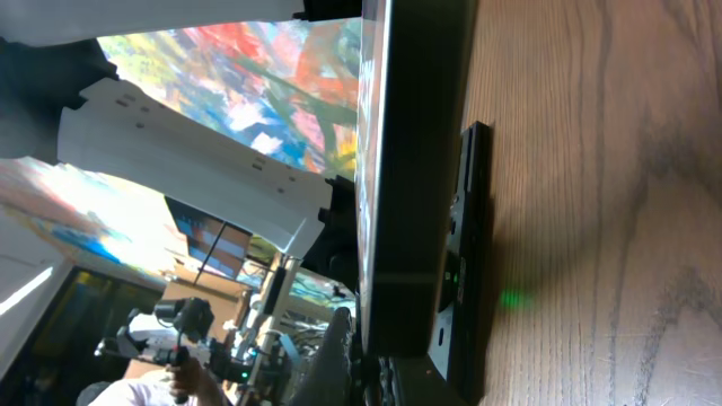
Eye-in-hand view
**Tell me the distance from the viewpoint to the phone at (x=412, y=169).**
Maybe 0.047 m.

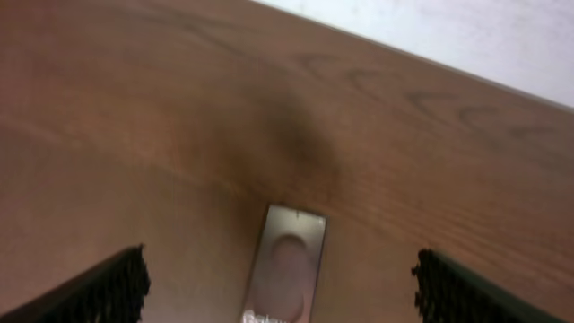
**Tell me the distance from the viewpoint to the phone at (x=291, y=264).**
Maybe 0.349 m.

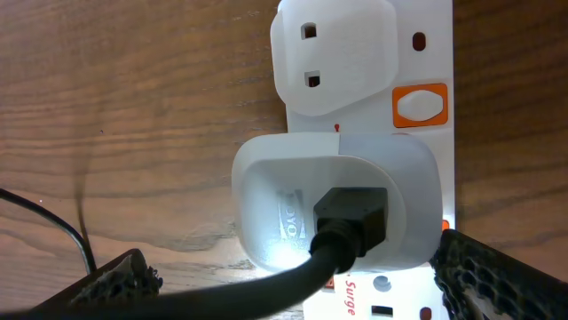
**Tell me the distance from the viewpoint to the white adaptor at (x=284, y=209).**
Maybe 0.093 m.

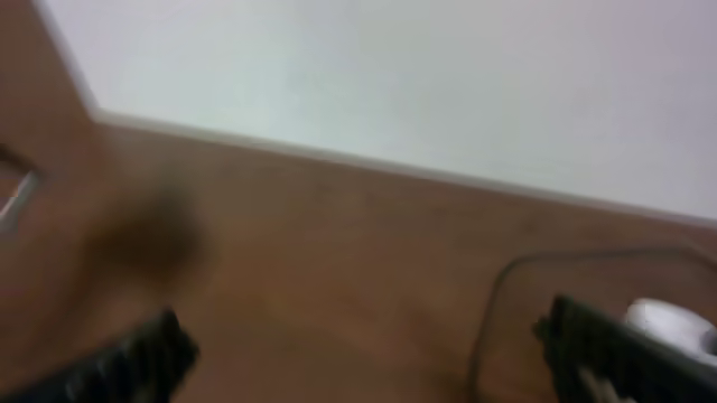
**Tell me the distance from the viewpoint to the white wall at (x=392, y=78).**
Maybe 0.565 m.

